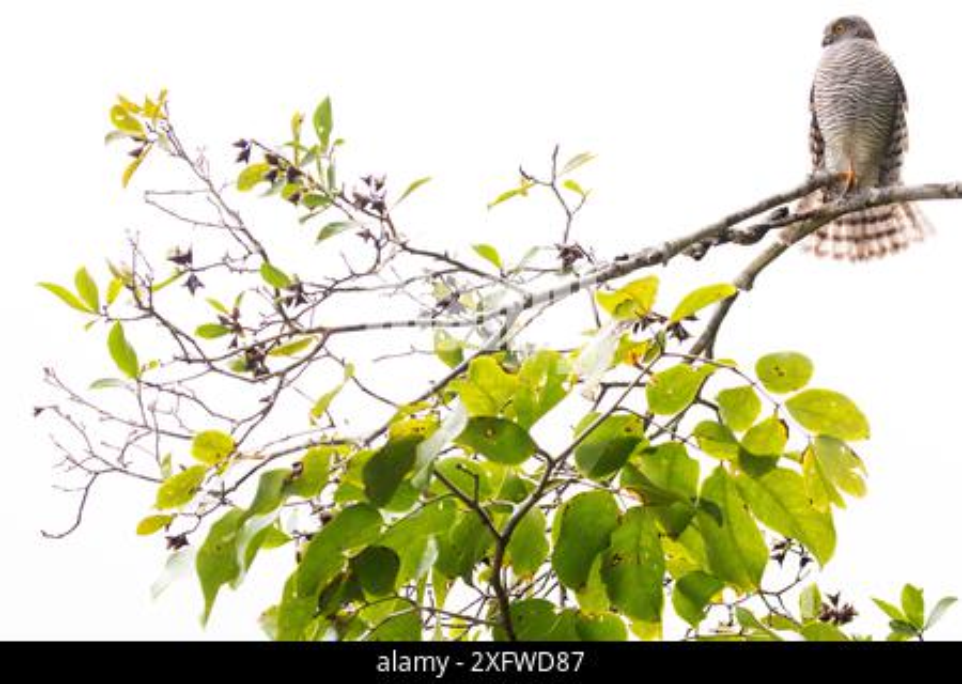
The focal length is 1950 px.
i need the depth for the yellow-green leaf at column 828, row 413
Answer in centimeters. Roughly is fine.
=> Roughly 211 cm.
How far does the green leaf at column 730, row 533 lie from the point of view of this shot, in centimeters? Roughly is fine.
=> The camera is 214 cm from the green leaf at column 730, row 533.
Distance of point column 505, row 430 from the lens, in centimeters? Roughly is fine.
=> It's about 210 cm away.
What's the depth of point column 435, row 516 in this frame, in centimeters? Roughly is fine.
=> The depth is 216 cm.
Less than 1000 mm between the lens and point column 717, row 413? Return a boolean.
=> false
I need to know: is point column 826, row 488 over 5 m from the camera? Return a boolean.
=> false
